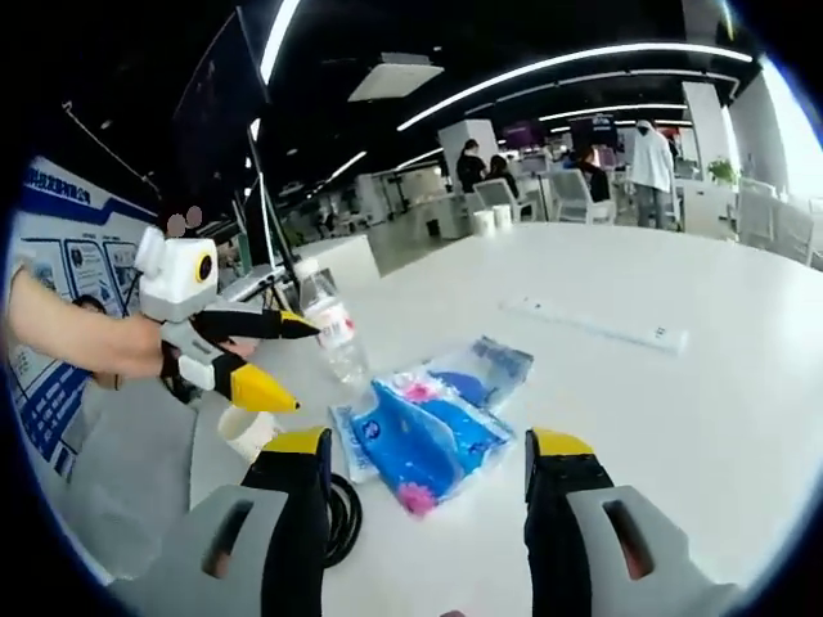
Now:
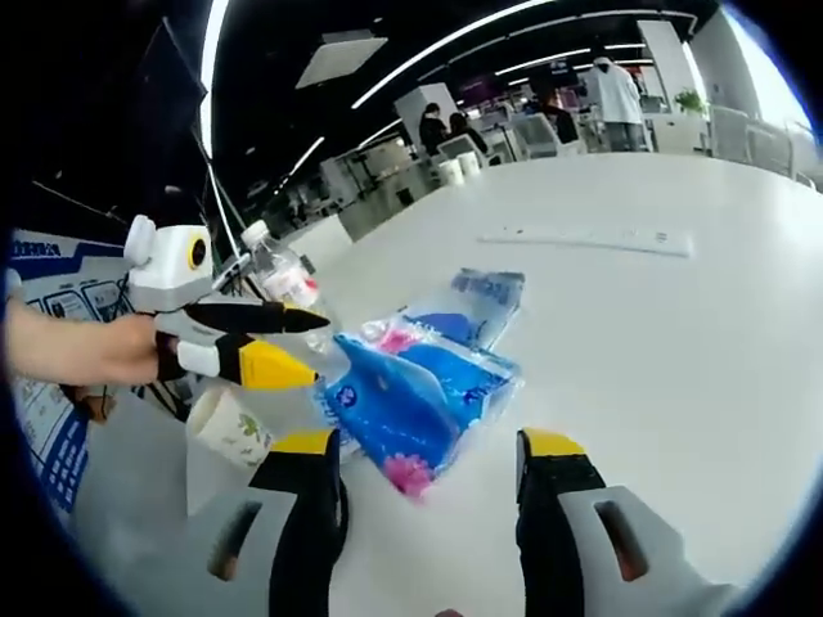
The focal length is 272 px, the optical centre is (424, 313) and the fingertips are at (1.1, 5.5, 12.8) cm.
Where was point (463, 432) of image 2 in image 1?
[467, 476]
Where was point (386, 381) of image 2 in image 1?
[408, 425]
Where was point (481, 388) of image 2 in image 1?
[484, 444]
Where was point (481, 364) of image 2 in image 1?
[487, 425]
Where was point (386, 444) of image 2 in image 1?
[402, 474]
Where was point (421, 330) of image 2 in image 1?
[441, 387]
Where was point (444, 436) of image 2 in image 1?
[449, 475]
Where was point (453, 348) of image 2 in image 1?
[466, 408]
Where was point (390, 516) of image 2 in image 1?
[397, 530]
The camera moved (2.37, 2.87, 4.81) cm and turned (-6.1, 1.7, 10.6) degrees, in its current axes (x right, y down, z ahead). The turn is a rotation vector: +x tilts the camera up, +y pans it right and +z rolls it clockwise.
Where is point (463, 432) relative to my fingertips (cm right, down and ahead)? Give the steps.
Match in image 1: (467, 476)
Lens distortion: too large to triangulate
Depth ≈ 13.2 cm
Right of the camera ≈ 2.0 cm
Down from the camera ≈ 6.3 cm
From the fingertips = (right, down, depth) - fingertips = (2.0, 6.3, 13.2) - (1.1, 5.5, 12.8) = (0.9, 0.8, 0.4) cm
Between the fingers? yes
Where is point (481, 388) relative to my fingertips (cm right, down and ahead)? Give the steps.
Match in image 1: (484, 444)
Lens distortion: too large to triangulate
Depth ≈ 16.3 cm
Right of the camera ≈ 3.5 cm
Down from the camera ≈ 4.7 cm
From the fingertips = (right, down, depth) - fingertips = (3.5, 4.7, 16.3) - (1.1, 5.5, 12.8) = (2.4, -0.8, 3.5) cm
Between the fingers? no
